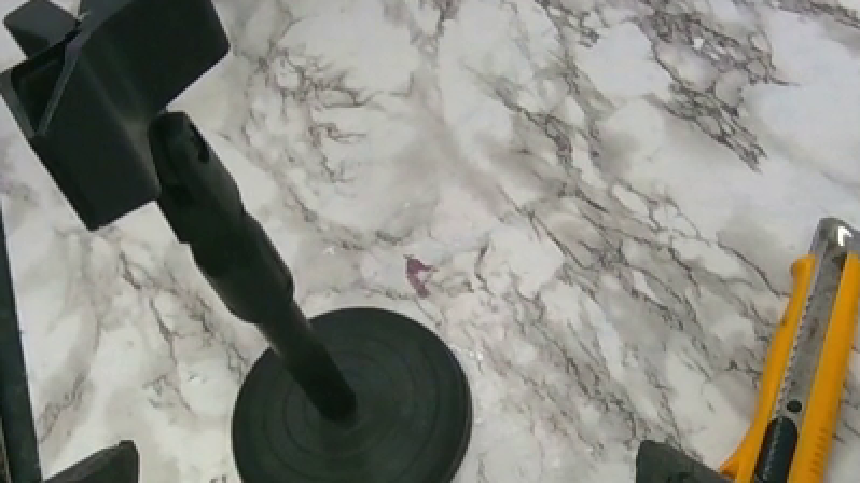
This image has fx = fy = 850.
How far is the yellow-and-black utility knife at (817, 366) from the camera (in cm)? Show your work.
True size ≈ 2.9 cm
Opposite edges: (770, 350), (843, 375)
Apparent size = √((843 - 770)² + (375 - 350)²) = 77 px
Depth = focal length × true size / apparent size = 850 × 2.9 / 77 = 32.0 cm
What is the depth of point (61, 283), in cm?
47.0
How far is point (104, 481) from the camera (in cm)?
13.3
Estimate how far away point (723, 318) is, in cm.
36.9
